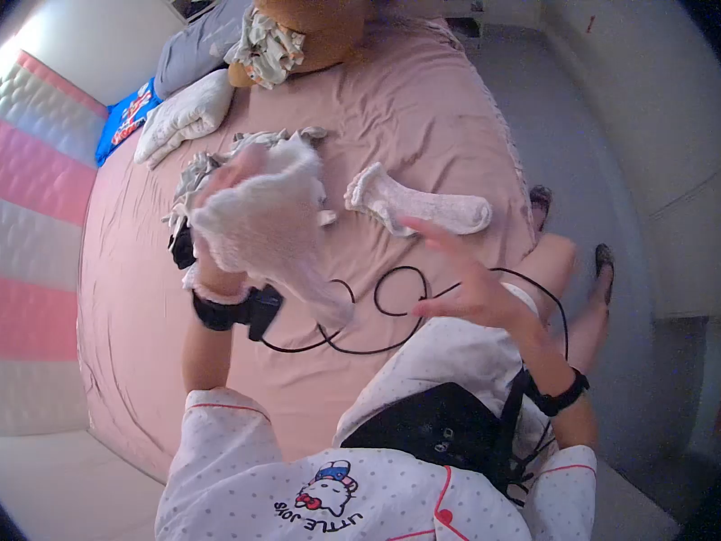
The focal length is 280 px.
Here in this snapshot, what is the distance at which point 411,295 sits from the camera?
510mm

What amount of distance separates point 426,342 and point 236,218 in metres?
0.366

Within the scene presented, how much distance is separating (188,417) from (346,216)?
18.42 inches

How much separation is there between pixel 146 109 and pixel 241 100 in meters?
0.586

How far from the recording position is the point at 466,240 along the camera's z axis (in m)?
0.497

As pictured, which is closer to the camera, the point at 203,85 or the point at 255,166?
the point at 255,166

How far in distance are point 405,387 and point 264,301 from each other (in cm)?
23.7

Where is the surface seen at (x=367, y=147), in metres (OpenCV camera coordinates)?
(0.018, -0.280, 0.587)

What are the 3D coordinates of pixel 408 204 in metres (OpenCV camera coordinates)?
(0.092, -0.125, 0.512)

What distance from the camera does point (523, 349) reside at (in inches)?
10.50

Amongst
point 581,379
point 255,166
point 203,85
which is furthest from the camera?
point 203,85

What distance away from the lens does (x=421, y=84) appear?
0.580 metres

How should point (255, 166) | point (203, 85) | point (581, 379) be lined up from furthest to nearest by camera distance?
1. point (203, 85)
2. point (581, 379)
3. point (255, 166)

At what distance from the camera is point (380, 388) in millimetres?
410

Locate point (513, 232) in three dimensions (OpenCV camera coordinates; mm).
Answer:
(303, -74, 486)

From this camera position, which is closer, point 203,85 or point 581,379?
point 581,379

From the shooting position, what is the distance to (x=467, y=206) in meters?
0.486

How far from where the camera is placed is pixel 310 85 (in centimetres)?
64.5

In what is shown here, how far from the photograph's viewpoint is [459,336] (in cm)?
39.2

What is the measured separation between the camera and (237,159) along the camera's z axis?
0.166 meters

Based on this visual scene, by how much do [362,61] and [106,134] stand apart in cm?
134.7

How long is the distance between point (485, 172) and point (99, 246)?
1365 millimetres
